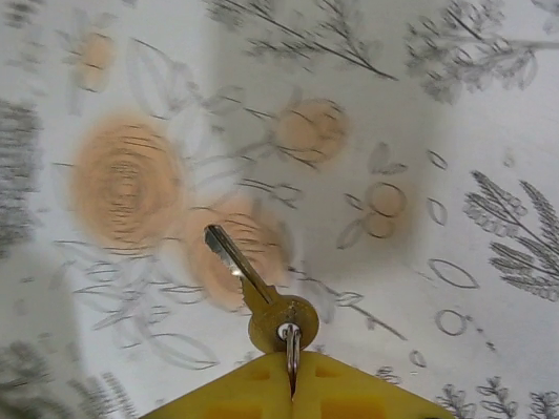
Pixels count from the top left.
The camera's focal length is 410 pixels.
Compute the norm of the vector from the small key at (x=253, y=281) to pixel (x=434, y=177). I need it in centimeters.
About 4.8 cm apart.
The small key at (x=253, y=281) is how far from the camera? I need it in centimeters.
About 9.2 cm.
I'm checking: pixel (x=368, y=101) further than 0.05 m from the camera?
Yes.
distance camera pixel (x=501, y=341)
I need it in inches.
Roughly 3.5 in.
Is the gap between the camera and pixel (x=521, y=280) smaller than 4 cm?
No.
